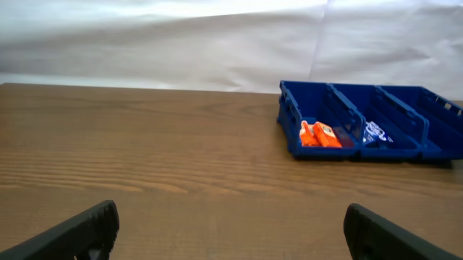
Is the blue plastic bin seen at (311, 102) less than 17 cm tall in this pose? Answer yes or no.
yes
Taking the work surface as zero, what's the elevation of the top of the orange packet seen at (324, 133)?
The top of the orange packet seen at (324, 133) is 4.6 cm above the work surface.
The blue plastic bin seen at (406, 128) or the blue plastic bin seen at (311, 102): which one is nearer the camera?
The blue plastic bin seen at (406, 128) and the blue plastic bin seen at (311, 102) differ in depth, and the closer of them is the blue plastic bin seen at (406, 128).
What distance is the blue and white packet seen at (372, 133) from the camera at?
The blue and white packet seen at (372, 133) has a depth from the camera of 39.2 cm.
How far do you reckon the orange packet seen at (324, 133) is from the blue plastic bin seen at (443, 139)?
Taking depth into account, the orange packet seen at (324, 133) and the blue plastic bin seen at (443, 139) are 21.5 cm apart.
